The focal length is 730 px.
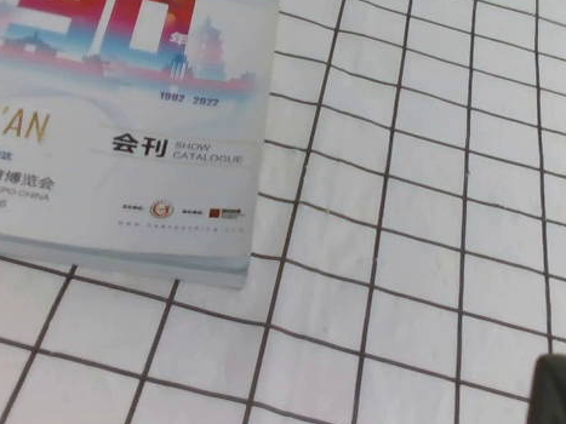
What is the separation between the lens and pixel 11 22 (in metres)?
0.43

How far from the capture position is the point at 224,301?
14.31 inches

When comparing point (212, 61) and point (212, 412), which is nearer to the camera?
point (212, 412)

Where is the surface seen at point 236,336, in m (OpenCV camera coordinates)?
(-0.022, 0.060, 0.354)

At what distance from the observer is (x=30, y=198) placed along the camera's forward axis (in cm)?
36.3

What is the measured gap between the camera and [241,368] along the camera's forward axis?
345 millimetres

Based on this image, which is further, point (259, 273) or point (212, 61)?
point (212, 61)

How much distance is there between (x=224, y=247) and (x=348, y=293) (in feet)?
0.23

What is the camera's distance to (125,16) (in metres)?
0.46

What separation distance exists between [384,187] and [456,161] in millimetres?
58

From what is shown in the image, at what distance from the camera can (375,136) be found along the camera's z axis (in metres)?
0.46

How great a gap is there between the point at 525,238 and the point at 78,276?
25.6 cm

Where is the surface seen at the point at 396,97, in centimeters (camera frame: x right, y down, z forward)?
(7.5, -7.5, 48.2)

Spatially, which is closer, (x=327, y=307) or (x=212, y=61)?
(x=327, y=307)

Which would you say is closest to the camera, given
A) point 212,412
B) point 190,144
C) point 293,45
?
point 212,412

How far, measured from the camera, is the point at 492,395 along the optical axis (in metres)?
0.37

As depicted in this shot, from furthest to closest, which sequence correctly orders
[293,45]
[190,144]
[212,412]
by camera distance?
[293,45], [190,144], [212,412]

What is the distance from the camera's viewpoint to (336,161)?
0.44 meters

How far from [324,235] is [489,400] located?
0.390ft

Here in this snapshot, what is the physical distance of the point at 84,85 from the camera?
1.357 ft

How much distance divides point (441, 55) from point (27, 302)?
1.076 feet

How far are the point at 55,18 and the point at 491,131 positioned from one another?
0.28 m

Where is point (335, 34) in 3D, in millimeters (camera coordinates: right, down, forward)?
(36, -122, 505)
